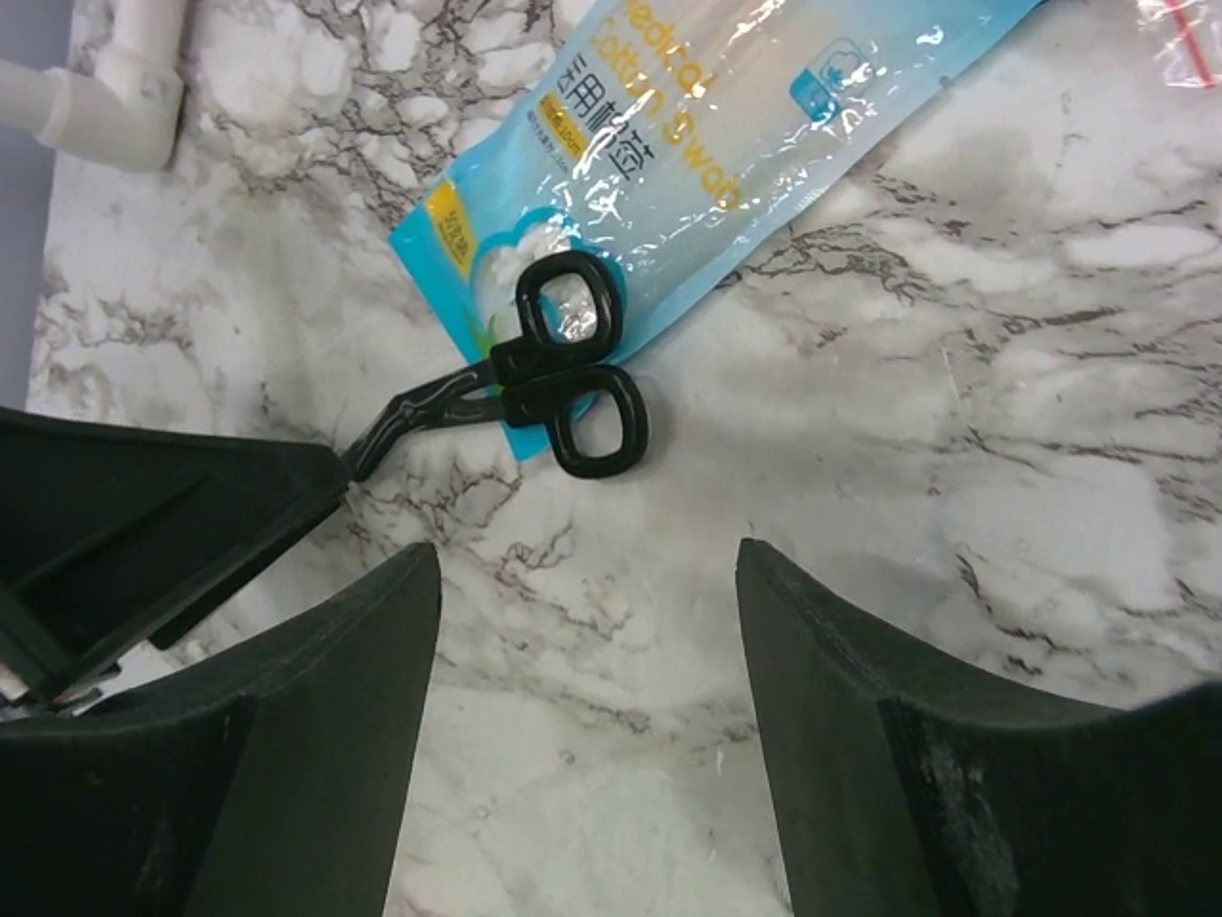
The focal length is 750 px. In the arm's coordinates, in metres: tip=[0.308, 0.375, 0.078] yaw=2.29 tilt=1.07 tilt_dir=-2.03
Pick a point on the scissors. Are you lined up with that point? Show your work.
Scissors: at (545, 377)
Going straight down, the gripper lands at: (719, 550)
Offset right in the image ≈ -0.045 m
Offset up in the image ≈ 0.049 m
Image right, in the arm's axes = (cos(yaw), sin(yaw)) = (cos(2.29), sin(2.29)) = (-0.659, 0.752)
Image up, in the arm's axes = (-sin(yaw), cos(yaw)) = (-0.752, -0.659)
Move = offset right × image right + offset up × image up = -0.045 × (-0.659, 0.752) + 0.049 × (-0.752, -0.659) = (-0.007, -0.066) m
New position = tip + move = (0.308, 0.375) + (-0.007, -0.066) = (0.301, 0.309) m
Length of the move = √((-0.007)² + (-0.066)²) = 0.066 m
Lined up (within 0.02 m)? 0.066 ≥ 0.02, so no
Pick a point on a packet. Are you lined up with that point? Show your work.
Packet: at (684, 125)
Going straight down, the gripper lands at: (719, 550)
Offset right in the image ≈ 0.001 m
Offset up in the image ≈ 0.108 m
Image right, in the arm's axes = (cos(yaw), sin(yaw)) = (cos(2.29), sin(2.29)) = (-0.659, 0.752)
Image up, in the arm's axes = (-sin(yaw), cos(yaw)) = (-0.752, -0.659)
Move = offset right × image right + offset up × image up = 0.001 × (-0.659, 0.752) + 0.108 × (-0.752, -0.659) = (-0.082, -0.070) m
New position = tip + move = (0.308, 0.375) + (-0.082, -0.070) = (0.226, 0.305) m
Length of the move = √((-0.082)² + (-0.070)²) = 0.108 m
Lined up (within 0.02 m)? 0.108 ≥ 0.02, so no
